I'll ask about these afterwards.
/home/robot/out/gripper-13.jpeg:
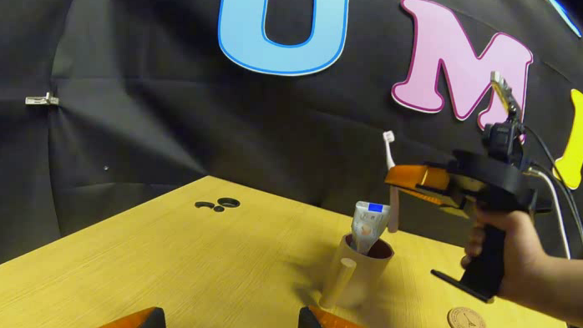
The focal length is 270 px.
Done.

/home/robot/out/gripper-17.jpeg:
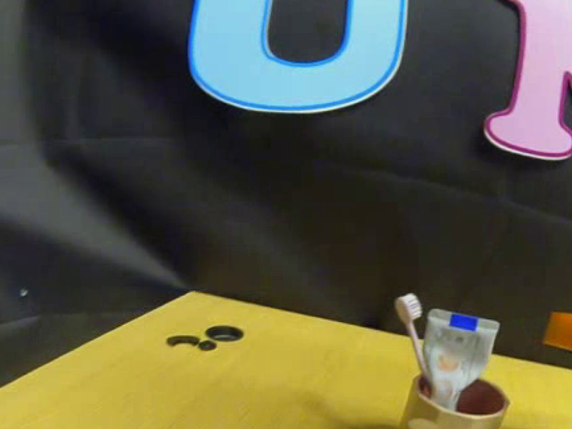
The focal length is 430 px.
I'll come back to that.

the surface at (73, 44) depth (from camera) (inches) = 23.9
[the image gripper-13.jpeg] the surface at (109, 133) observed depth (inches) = 23.7
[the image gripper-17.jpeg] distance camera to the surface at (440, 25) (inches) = 18.5
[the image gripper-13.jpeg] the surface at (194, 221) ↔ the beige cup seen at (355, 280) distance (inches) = 12.6
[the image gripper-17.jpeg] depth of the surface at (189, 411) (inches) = 13.8
